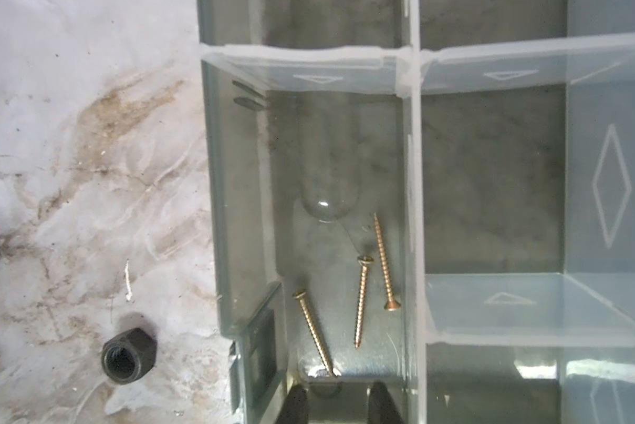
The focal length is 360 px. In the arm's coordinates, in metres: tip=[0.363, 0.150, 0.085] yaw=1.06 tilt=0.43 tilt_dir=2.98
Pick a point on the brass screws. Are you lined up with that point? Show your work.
Brass screws: at (363, 301)
Spot straight below the gripper: (359, 311)
Offset right in the picture ≈ 0.002 m
Offset up in the picture ≈ 0.005 m
Picture right, in the arm's axes = (cos(yaw), sin(yaw)) = (cos(1.06), sin(1.06)) = (0.489, 0.872)
Picture up, in the arm's axes = (-sin(yaw), cos(yaw)) = (-0.872, 0.489)
Move = offset right × picture right + offset up × picture up = 0.002 × (0.489, 0.872) + 0.005 × (-0.872, 0.489) = (-0.003, 0.004) m
Target = tip + move = (0.363, 0.150) + (-0.003, 0.004) = (0.360, 0.154) m
Length of the move = √((-0.003)² + 0.004²) = 0.005 m
Lined up (within 0.02 m)? 0.005 < 0.02, so yes
